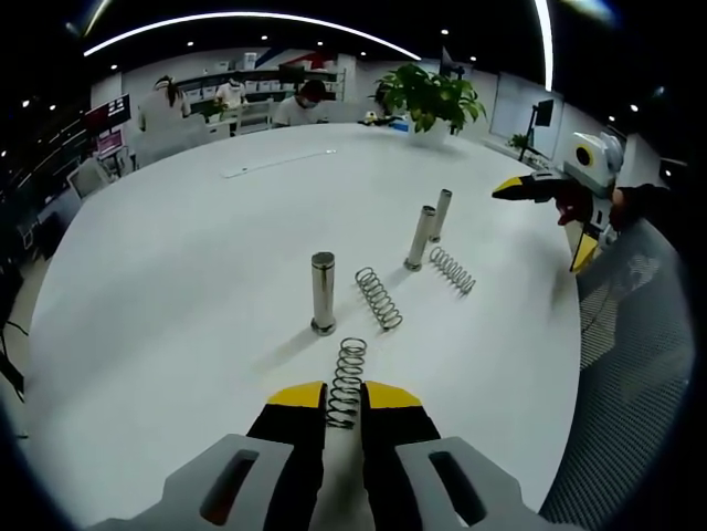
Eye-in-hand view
Question: How far apart are the spot at (319, 220) and the spring at (348, 375) in real space, point to point? Roughly is fine.
Answer: 18 cm.

Question: Depth of the spot at (411, 208) from the viewer? Roughly is fine.
Answer: 30 cm.

Question: closer one? the spring at (348, 375) / the spot at (430, 306)
Answer: The spring at (348, 375).

Question: what is distance between the spot at (211, 235) and the spot at (411, 208)
Roughly is fine.
Answer: 26 cm.

Question: How long would a straight line from the spot at (430, 306) to the spot at (348, 198) be? Roughly is fine.
Answer: 20 cm.

Question: The spot at (348, 198) — depth? Roughly is fine.
Answer: 31 cm.

Question: Which is closer to where the photo was taken from, the spot at (299, 190) or the spot at (319, 220)?
Answer: The spot at (319, 220).

Question: Nearer to camera: the spot at (211, 235), or the spot at (502, 353)?
Answer: The spot at (502, 353).

